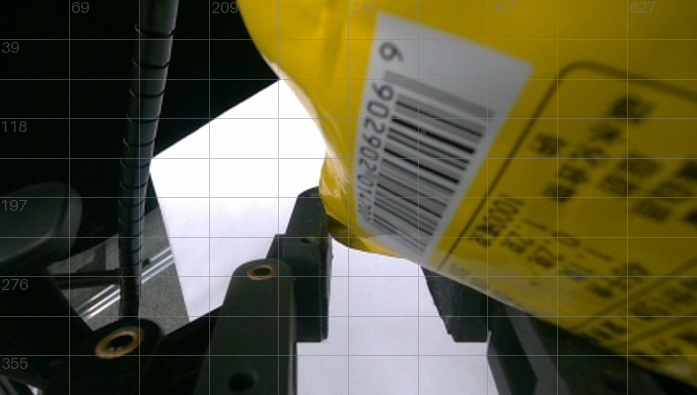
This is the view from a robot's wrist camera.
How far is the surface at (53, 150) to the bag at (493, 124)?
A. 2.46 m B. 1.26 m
B
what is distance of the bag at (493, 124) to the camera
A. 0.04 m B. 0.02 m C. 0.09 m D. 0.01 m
A
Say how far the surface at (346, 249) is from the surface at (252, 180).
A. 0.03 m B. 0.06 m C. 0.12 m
C
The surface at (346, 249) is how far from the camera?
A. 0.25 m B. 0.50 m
A
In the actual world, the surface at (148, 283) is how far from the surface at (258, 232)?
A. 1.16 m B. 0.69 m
A
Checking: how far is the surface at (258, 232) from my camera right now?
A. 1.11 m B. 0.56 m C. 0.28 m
C
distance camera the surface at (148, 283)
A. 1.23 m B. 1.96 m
A
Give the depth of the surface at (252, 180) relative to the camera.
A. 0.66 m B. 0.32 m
B
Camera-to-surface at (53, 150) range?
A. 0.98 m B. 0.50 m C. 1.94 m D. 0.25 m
A
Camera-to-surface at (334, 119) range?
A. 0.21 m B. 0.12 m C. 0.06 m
C
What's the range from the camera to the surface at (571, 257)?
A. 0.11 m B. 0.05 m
B
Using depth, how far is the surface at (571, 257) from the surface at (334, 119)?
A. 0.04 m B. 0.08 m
A
